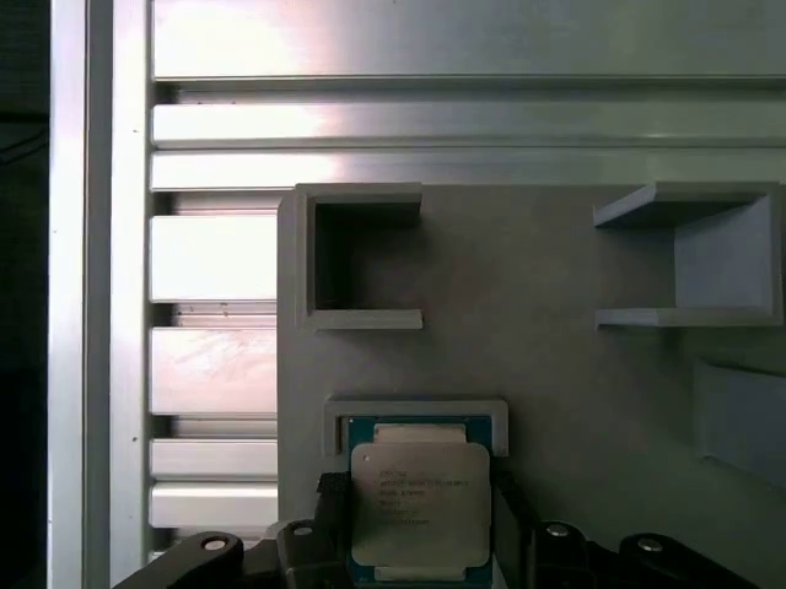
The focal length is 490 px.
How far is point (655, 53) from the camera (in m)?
0.172
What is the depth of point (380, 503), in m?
0.147
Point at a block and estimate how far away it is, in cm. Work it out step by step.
Pixel: (725, 226)
Endpoints: (688, 183), (688, 327)
Size in pixels = 327 - 183 = 144 px
Actual size: about 3.8 cm
Distance = focal length * actual size / size in pixels = 490 * 3.8 / 144 = 12.9 cm
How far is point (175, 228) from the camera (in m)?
0.173
